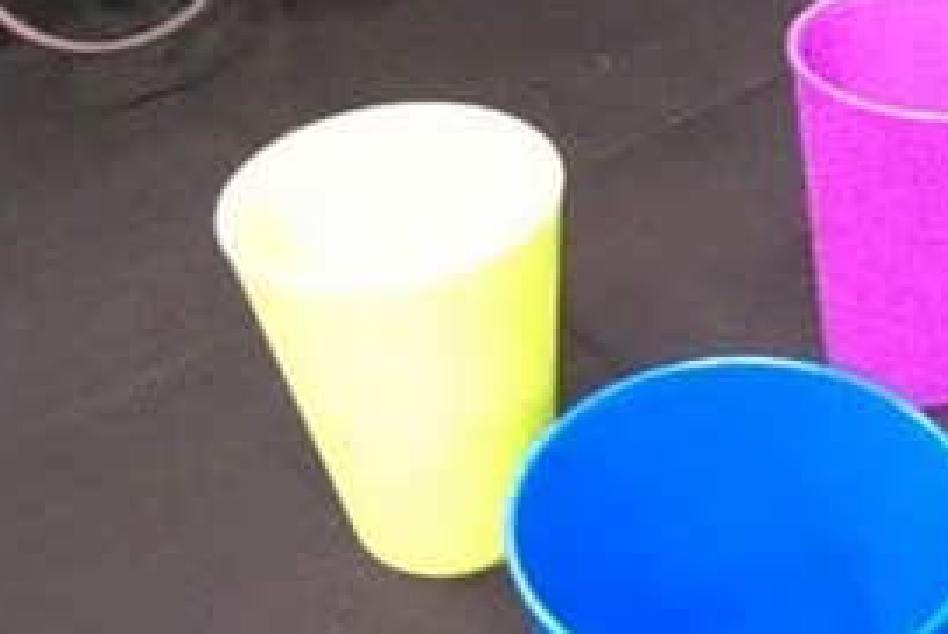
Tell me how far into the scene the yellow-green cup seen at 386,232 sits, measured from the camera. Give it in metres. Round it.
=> 0.28 metres
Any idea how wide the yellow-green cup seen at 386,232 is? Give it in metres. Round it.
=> 0.05 metres
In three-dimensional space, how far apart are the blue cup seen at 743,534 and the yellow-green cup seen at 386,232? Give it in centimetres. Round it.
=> 10 centimetres
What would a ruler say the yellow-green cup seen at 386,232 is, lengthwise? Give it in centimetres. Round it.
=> 9 centimetres
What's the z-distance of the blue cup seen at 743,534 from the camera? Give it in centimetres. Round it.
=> 23 centimetres
